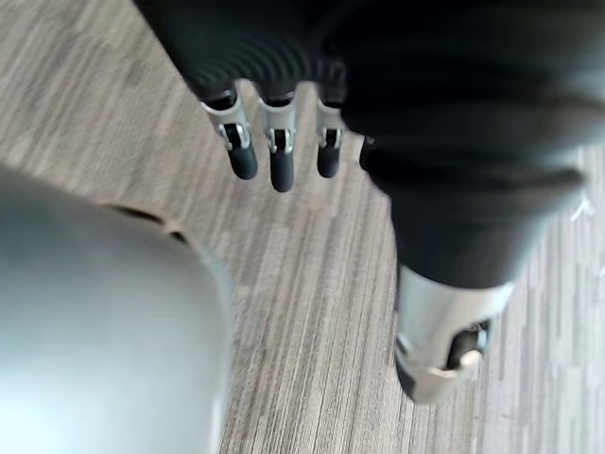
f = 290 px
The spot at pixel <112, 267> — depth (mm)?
around 148 mm
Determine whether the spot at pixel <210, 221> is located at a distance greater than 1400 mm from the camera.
no
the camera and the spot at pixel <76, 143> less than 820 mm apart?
yes
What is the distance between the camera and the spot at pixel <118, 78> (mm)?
around 551 mm
